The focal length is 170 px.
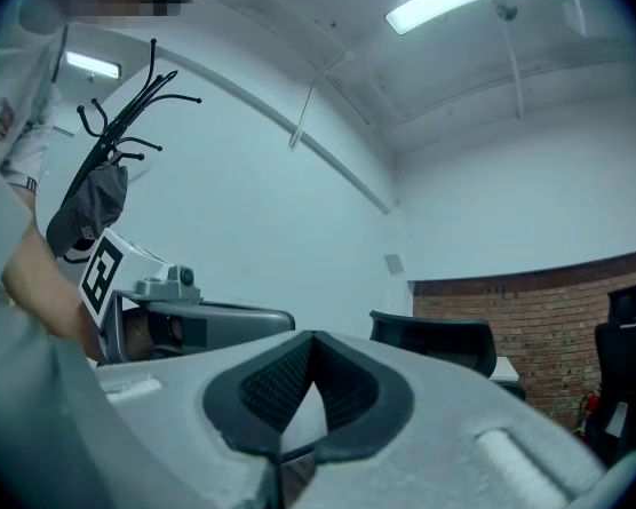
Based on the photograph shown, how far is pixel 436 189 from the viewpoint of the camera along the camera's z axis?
1.708 metres

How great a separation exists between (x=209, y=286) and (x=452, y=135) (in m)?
2.964

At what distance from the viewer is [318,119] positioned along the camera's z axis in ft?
3.989

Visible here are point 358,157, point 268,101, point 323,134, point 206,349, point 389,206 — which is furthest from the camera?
point 389,206

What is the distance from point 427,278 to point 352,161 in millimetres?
1371

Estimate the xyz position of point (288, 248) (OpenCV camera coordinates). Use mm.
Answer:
(-173, -33, 1012)

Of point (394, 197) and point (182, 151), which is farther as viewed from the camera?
point (394, 197)

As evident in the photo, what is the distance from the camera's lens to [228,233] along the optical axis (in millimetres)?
792

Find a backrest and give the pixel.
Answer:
(436, 340)

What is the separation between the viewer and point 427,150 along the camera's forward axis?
1876mm

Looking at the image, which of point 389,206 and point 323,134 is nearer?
point 323,134

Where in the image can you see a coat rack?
[125, 113]

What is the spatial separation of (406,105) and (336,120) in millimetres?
1153

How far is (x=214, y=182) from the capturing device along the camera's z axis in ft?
2.468

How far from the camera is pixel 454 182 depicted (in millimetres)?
1552

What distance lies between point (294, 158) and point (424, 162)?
1831mm

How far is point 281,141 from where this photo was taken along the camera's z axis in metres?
1.027

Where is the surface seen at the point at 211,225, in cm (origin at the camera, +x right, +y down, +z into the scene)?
(-51.1, -13.2, 73.9)

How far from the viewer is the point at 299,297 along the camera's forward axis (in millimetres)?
1029
